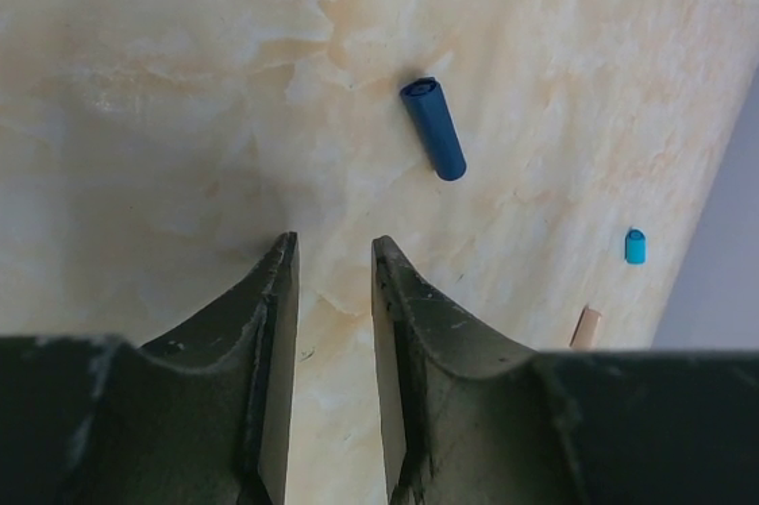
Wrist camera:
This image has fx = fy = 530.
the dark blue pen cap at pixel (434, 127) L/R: right
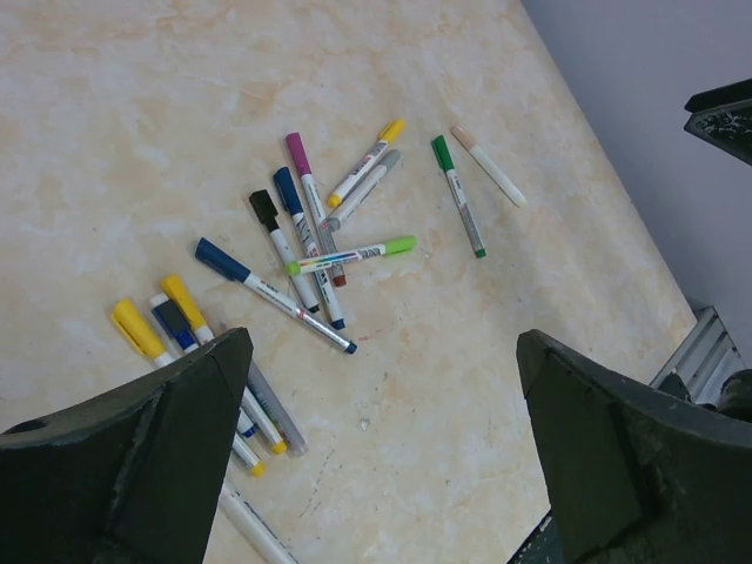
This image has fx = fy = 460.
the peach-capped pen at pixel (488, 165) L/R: right
